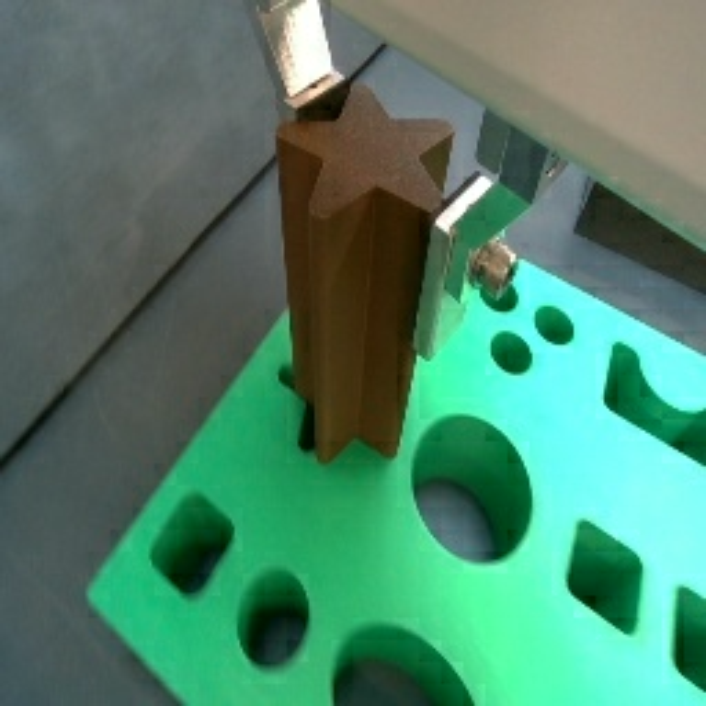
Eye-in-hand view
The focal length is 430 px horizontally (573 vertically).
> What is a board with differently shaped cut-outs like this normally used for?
Fitting matching shaped pieces into holes
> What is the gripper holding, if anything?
The gripper is holding a brown star-shaped peg.
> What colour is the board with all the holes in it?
The board with the holes is bright green.
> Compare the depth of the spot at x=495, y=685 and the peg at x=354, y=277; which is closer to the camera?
the peg at x=354, y=277
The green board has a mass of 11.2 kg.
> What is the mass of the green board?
The green board has a mass of 11.2 kg.
